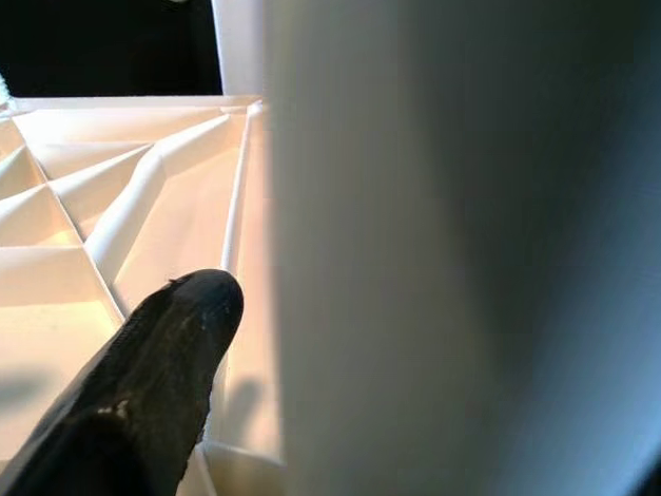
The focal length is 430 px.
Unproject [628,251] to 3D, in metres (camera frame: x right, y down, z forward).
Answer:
(0.067, 0.001, 0.095)

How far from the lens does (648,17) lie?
0.14 metres

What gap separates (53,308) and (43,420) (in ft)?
0.47

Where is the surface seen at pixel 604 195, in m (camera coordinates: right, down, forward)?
(0.077, -0.015, 0.119)

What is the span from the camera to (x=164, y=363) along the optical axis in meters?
0.07

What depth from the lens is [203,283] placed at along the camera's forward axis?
0.09 m

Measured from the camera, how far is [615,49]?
12.2cm

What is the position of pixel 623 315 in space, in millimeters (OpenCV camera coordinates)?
(64, 15, 93)

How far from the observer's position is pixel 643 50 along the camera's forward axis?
5.29 inches

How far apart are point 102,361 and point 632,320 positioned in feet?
0.34

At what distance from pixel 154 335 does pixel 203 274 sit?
29 millimetres

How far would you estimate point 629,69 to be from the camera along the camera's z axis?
0.413 ft

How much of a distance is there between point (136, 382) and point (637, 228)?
0.11 metres

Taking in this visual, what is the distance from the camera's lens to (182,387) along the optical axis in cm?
7.1

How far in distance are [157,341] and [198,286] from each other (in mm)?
22

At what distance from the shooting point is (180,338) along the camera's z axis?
0.215 feet

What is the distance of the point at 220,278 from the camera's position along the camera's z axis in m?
0.10
